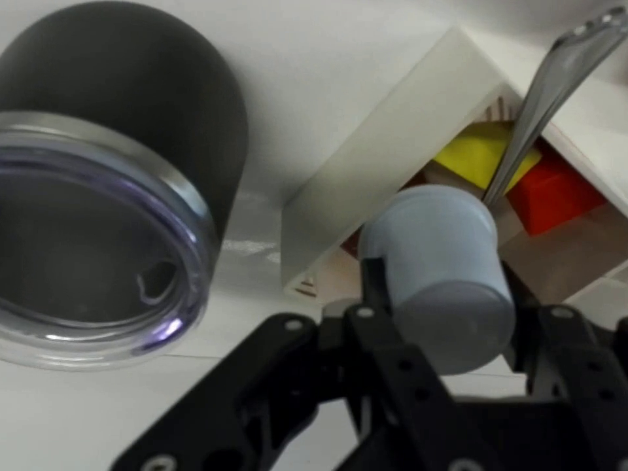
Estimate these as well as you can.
- the coffee pod at (439, 256) longest dimension: 2.6 in
- nearer item, the coffee pod at (439, 256) vs the brown box at (380, 157): the coffee pod
